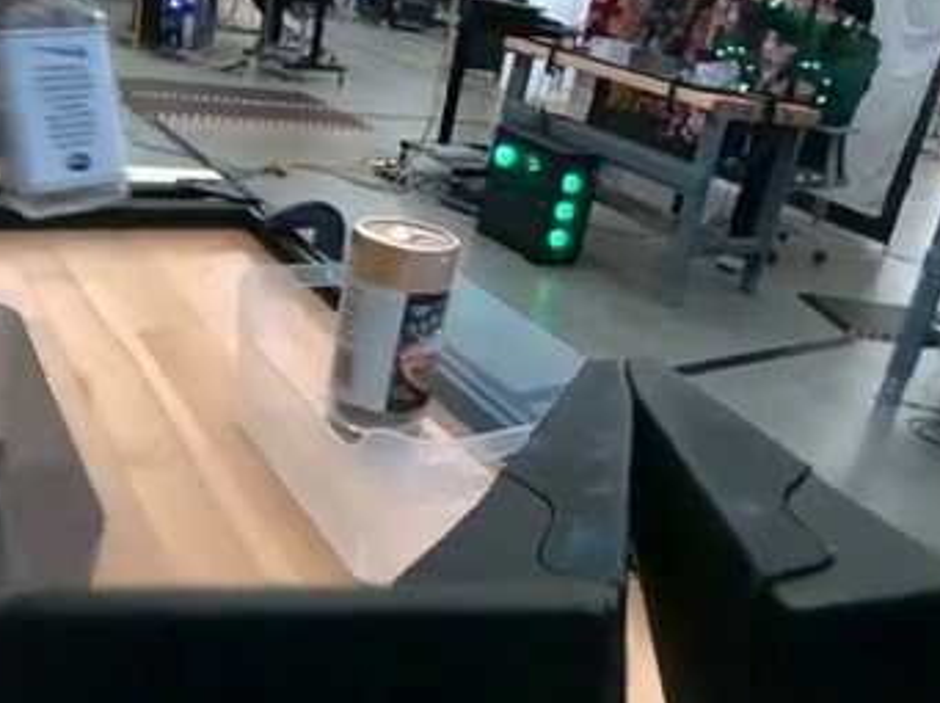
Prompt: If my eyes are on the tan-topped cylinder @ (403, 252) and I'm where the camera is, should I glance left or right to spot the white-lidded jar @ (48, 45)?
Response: left

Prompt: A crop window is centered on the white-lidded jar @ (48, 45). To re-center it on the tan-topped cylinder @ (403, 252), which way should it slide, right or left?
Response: right

